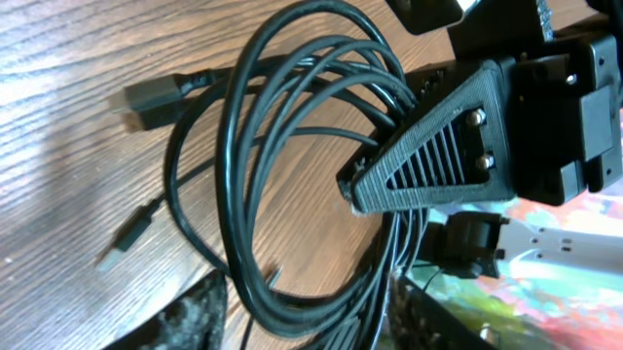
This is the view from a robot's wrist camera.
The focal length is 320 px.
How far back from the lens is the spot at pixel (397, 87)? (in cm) Approximately 14 centimeters.
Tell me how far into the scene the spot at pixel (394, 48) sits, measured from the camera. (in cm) Approximately 53 centimeters.
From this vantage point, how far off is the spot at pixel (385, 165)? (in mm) Approximately 135 millimeters.
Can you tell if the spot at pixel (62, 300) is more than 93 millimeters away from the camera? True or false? True.
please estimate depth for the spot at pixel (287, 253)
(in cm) Approximately 35 centimeters.
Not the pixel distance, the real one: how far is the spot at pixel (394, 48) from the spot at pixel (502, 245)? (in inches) Approximately 14 inches.
